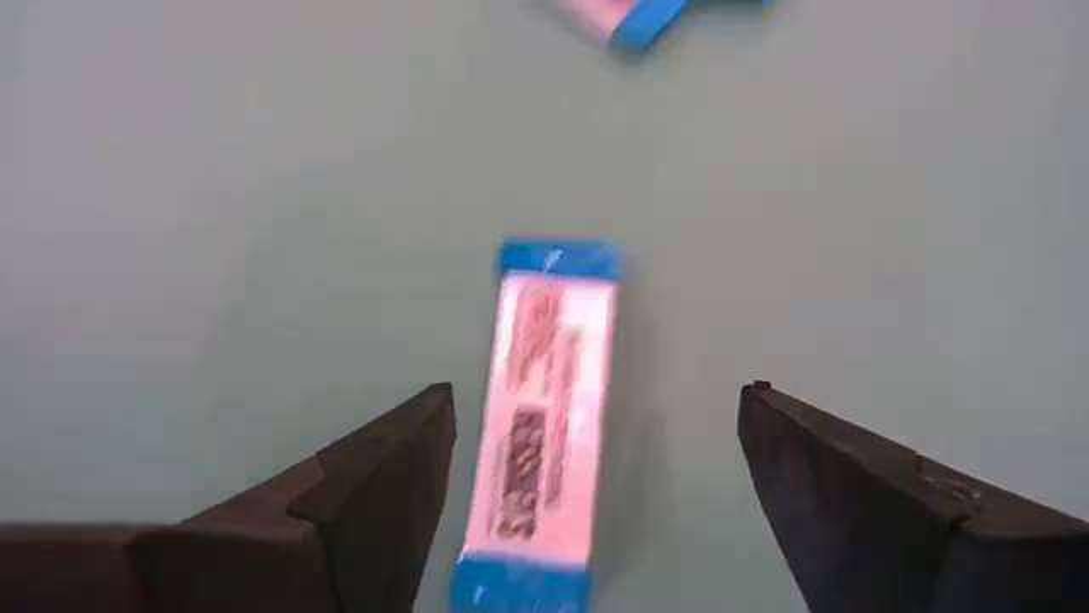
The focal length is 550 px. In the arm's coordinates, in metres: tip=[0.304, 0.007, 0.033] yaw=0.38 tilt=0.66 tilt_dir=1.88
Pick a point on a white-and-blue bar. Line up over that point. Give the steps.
White-and-blue bar: pixel (541, 418)
Going straight down, the gripper lands at: (582, 425)
Gap right in the picture ≈ -0.011 m
Gap up in the picture ≈ 0.002 m
Picture right, in the arm's axes = (cos(yaw), sin(yaw)) = (cos(0.38), sin(0.38)) = (0.929, 0.371)
Picture up, in the arm's axes = (-sin(yaw), cos(yaw)) = (-0.371, 0.929)
Move = gap right · picture right + gap up · picture up = -0.011 · (0.929, 0.371) + 0.002 · (-0.371, 0.929) = (-0.011, -0.002) m
New position = tip + move = (0.304, 0.007) + (-0.011, -0.002) = (0.293, 0.005) m
Distance to move = √((-0.011)² + (-0.002)²) = 0.011 m
Lined up before moving (within 0.02 m)? 0.011 < 0.02, so yes
